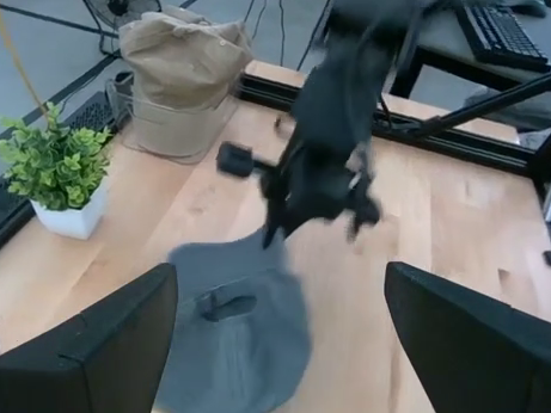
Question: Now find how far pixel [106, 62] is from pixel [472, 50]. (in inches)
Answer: Somewhere around 92 in.

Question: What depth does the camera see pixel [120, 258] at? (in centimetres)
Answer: I'd say 48 cm.

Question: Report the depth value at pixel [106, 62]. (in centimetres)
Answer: It's about 254 cm away.

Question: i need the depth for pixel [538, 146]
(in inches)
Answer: I'd say 31 in.

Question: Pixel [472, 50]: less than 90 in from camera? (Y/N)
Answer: Y

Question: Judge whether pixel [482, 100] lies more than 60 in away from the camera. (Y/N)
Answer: N

